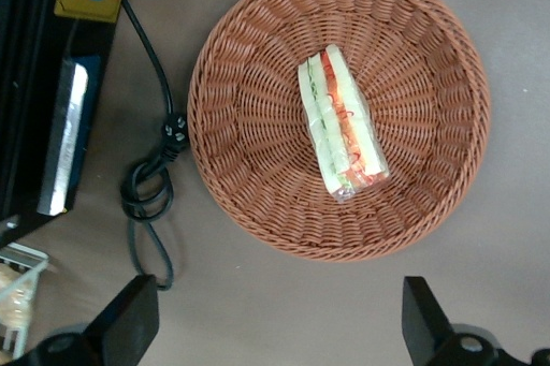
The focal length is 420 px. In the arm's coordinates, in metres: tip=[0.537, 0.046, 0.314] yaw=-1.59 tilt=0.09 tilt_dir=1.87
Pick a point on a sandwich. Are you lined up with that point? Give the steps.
Sandwich: at (339, 123)
Going straight down, the gripper lands at: (318, 165)
Gap right in the picture ≈ 0.018 m
Gap up in the picture ≈ 0.033 m
Picture right, in the arm's axes = (cos(yaw), sin(yaw)) = (cos(-1.59), sin(-1.59)) = (-0.019, -1.000)
Picture up, in the arm's axes = (-sin(yaw), cos(yaw)) = (1.000, -0.019)
Move = gap right × picture right + gap up × picture up = 0.018 × (-0.019, -1.000) + 0.033 × (1.000, -0.019) = (0.033, -0.019) m
Goal = tip + move = (0.537, 0.046) + (0.033, -0.019) = (0.570, 0.027) m
Distance to move = √(0.033² + (-0.019)²) = 0.038 m
Lined up (within 0.02 m)? 0.038 ≥ 0.02, so no
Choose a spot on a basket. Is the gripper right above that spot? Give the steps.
Basket: at (246, 99)
Going straight down, the gripper lands at: (318, 165)
Gap right in the picture ≈ -0.084 m
Gap up in the picture ≈ 0.049 m
Picture right, in the arm's axes = (cos(yaw), sin(yaw)) = (cos(-1.59), sin(-1.59)) = (-0.019, -1.000)
Picture up, in the arm's axes = (-sin(yaw), cos(yaw)) = (1.000, -0.019)
Move = gap right × picture right + gap up × picture up = -0.084 × (-0.019, -1.000) + 0.049 × (1.000, -0.019) = (0.051, 0.083) m
Goal = tip + move = (0.537, 0.046) + (0.051, 0.083) = (0.588, 0.129) m
Distance to move = √(0.051² + 0.083²) = 0.097 m
Lined up (within 0.02 m)? 0.097 ≥ 0.02, so no
